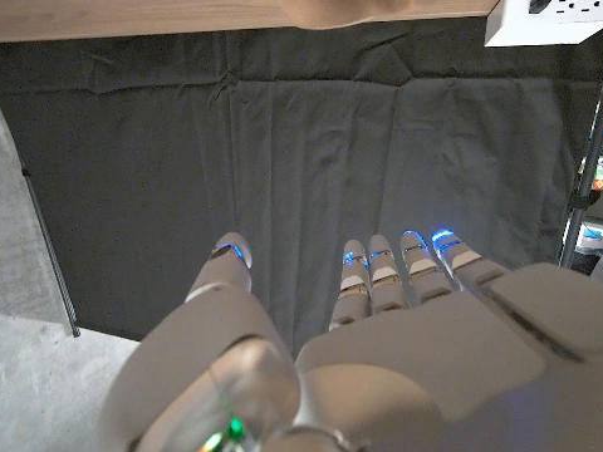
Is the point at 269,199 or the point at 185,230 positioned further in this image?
the point at 185,230

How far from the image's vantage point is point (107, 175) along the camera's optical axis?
88.7 centimetres

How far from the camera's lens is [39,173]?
0.975 m

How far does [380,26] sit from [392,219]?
37.4 centimetres

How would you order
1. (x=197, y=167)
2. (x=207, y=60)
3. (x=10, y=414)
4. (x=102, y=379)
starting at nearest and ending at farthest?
(x=207, y=60)
(x=197, y=167)
(x=10, y=414)
(x=102, y=379)

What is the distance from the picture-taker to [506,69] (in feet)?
1.791

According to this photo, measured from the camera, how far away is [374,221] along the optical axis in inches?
26.66

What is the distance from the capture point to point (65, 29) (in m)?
0.627

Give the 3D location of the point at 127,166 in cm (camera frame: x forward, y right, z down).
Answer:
(85.4, -51.0, -15.9)

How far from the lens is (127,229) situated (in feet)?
3.024

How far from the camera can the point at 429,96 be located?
59.1 cm

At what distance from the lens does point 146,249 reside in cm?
92.1

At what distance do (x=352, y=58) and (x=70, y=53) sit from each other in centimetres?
74.3

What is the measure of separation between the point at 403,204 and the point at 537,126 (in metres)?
0.289

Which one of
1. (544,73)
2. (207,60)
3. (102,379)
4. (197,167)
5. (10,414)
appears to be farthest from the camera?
(102,379)

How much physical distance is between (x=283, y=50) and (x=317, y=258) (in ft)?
1.521

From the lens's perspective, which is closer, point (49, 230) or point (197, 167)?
point (197, 167)

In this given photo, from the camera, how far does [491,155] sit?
0.579 meters

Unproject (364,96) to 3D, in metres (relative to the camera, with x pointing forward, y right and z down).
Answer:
(0.627, 0.143, -0.265)

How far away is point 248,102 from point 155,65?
9.94 inches

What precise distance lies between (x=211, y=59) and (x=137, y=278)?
687mm

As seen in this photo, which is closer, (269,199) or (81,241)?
(269,199)

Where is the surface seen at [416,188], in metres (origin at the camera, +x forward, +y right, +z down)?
(0.634, 0.266, -0.077)
